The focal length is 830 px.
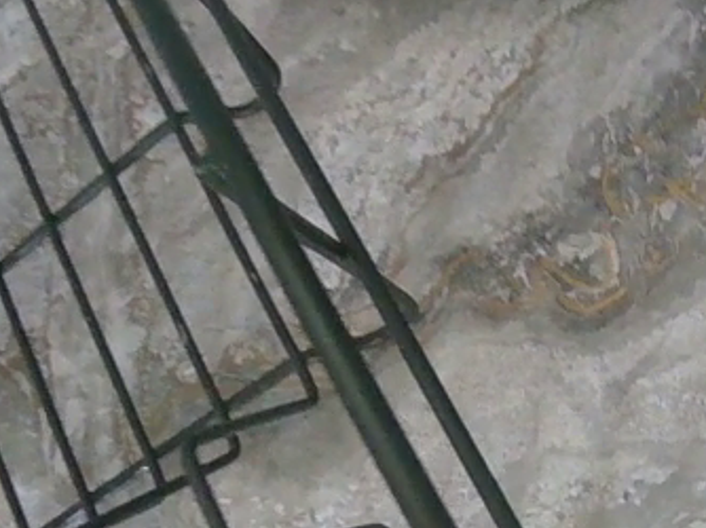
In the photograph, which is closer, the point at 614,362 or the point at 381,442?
the point at 381,442

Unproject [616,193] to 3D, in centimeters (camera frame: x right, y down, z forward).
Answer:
(6.6, -1.8, 20.4)

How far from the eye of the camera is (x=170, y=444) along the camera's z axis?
0.252 meters

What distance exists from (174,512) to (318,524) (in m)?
0.049

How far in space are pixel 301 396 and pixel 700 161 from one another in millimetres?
124

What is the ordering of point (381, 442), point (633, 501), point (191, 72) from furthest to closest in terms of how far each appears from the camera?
point (633, 501) → point (191, 72) → point (381, 442)

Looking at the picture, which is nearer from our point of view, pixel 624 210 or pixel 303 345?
pixel 624 210

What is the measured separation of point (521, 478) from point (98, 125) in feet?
0.593

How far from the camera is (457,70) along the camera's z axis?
22.9 cm

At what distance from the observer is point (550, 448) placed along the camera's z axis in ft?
0.663

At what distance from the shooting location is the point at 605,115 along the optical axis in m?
0.208

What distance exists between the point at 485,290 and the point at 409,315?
0.022 meters

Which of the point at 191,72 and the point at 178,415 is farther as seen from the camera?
the point at 178,415

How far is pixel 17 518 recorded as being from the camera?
0.898 feet

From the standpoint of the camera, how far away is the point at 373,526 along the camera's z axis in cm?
22.0

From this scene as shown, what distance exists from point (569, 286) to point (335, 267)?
6.6cm

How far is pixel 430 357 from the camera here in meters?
0.220

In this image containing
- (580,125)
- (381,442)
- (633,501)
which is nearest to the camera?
(381,442)

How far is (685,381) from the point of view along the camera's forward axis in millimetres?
190

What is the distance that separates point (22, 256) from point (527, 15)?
0.185 meters

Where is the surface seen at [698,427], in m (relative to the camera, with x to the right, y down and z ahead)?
(0.082, 0.039, 0.187)

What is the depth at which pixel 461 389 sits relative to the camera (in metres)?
0.215

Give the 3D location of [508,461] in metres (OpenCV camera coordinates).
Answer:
(0.040, 0.051, 0.206)
